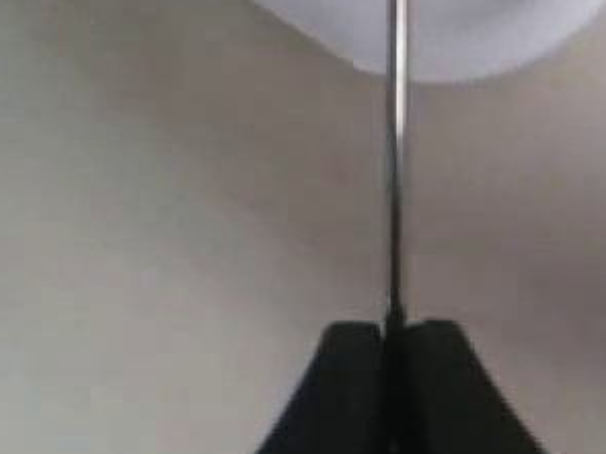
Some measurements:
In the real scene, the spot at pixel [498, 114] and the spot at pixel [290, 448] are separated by 6.1 cm, point to point.
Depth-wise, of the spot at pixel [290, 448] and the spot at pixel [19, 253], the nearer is the spot at pixel [290, 448].
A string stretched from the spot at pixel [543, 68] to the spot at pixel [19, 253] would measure 11.8 cm.
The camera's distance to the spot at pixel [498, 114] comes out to 13.3 cm.
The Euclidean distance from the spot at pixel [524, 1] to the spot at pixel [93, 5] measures 8.8 cm.
